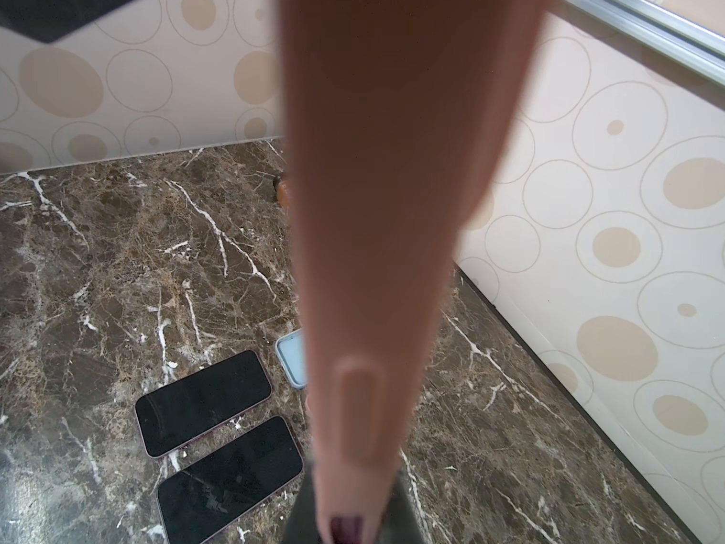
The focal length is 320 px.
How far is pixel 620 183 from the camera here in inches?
18.35

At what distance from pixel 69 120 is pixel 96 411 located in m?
0.487

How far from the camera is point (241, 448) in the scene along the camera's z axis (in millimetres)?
373

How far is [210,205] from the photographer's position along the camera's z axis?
578 millimetres

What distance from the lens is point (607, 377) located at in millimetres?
555

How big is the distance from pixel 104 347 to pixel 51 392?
0.209 feet

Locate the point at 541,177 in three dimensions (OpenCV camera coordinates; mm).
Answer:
(295, -146, 545)

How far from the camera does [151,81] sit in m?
0.577

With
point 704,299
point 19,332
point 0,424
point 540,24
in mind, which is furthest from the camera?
point 704,299

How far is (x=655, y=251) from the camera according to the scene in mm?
459

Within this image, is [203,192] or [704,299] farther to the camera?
[203,192]

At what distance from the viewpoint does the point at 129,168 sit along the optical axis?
570mm

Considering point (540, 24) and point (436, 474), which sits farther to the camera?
point (436, 474)

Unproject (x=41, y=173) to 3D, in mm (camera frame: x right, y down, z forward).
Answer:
(-531, -152, 511)

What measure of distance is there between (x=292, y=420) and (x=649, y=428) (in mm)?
561

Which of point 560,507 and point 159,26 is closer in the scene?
point 560,507

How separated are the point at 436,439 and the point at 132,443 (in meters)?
0.378

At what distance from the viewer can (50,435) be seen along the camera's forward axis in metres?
0.330

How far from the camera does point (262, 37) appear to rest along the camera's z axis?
64.1 cm

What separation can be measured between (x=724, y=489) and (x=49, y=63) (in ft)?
3.816

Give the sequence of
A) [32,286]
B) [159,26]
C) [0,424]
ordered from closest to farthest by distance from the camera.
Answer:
1. [0,424]
2. [32,286]
3. [159,26]

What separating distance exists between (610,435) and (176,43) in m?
0.992

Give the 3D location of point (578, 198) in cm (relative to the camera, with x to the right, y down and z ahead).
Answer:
(33.4, -10.6, 51.1)
